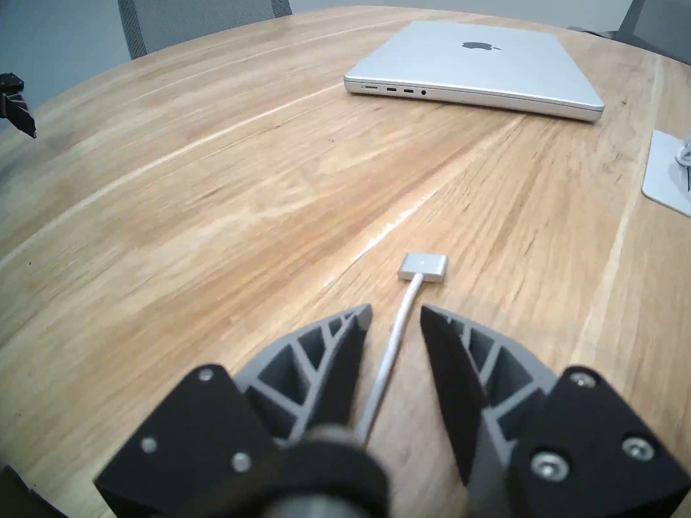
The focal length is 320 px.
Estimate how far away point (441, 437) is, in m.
0.088
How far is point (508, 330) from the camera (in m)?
0.113
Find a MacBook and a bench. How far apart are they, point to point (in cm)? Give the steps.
MacBook: pixel (477, 65), depth ≈ 29.6 cm
Bench: pixel (251, 204), depth ≈ 16.8 cm
Offset across the image ≈ 21.6 cm
Depth offset = 29.6 - 16.8 = 12.8 cm
Distance = √(offset across the image² + depth offset²) = √(21.6² + 12.8²) = 25.1 cm
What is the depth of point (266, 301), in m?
0.123
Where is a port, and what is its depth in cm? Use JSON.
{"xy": [370, 87], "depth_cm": 26.9}
